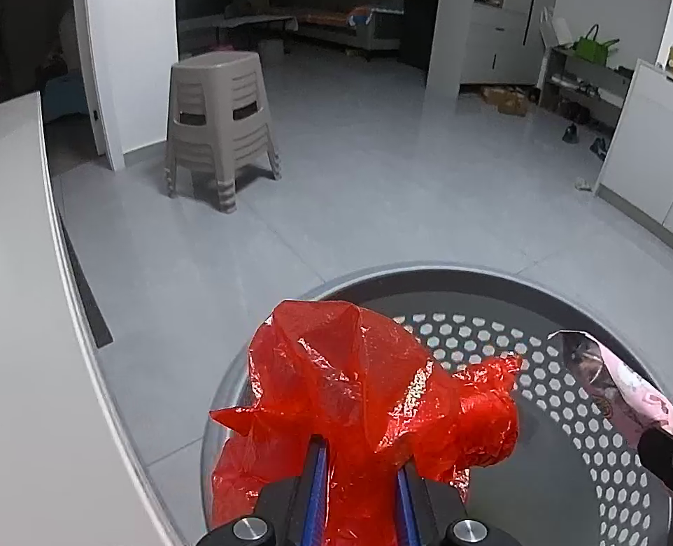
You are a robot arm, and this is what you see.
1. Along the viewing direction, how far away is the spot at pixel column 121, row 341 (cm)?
Approximately 113.7 centimetres.
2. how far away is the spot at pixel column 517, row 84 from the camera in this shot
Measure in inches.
Approximately 134.8 inches.
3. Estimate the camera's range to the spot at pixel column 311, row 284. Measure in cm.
Approximately 134.8 centimetres.
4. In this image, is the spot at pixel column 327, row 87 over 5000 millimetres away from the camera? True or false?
False.
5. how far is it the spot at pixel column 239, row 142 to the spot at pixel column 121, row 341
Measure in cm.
Approximately 86.3 centimetres.
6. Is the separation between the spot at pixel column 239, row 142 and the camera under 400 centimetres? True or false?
True.
